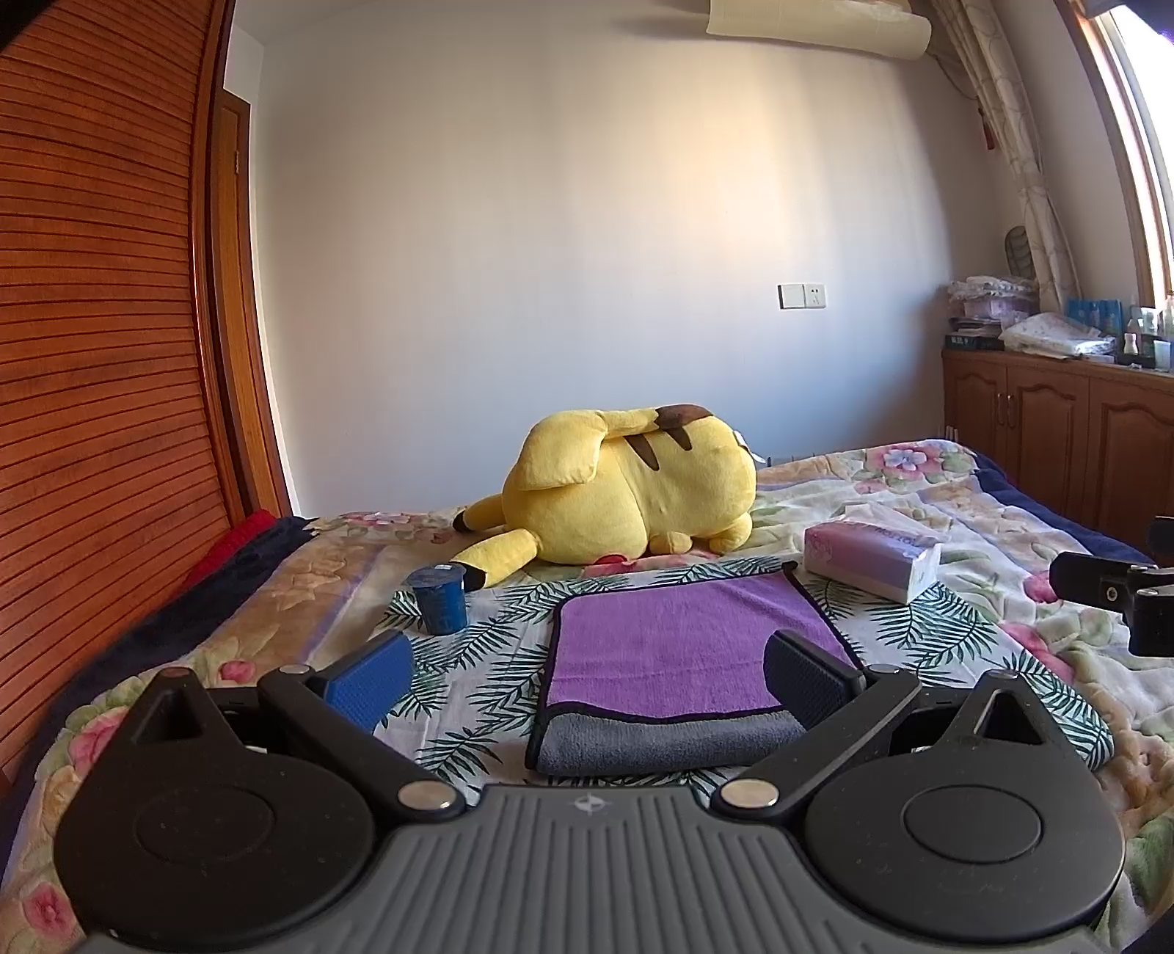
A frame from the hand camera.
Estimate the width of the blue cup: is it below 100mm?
yes

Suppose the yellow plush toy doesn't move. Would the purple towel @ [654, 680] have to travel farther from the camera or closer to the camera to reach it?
farther

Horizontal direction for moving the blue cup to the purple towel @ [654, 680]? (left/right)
right

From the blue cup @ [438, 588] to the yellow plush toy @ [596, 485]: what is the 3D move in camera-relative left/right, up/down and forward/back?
173mm to the right, 119mm up, 199mm forward

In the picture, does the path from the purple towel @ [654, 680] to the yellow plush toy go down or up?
up

